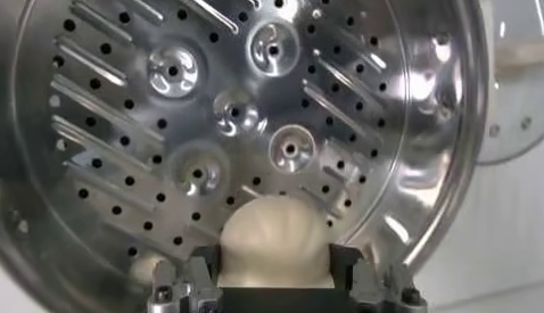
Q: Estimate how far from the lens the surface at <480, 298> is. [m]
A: 0.587 m.
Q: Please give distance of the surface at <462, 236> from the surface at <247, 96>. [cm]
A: 44.0 cm.
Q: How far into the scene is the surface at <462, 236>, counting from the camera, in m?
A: 0.555 m.
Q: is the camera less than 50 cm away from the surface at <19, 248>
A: Yes.
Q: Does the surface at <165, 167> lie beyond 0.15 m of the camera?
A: Yes.
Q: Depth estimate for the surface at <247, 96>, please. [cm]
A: 26.9 cm.
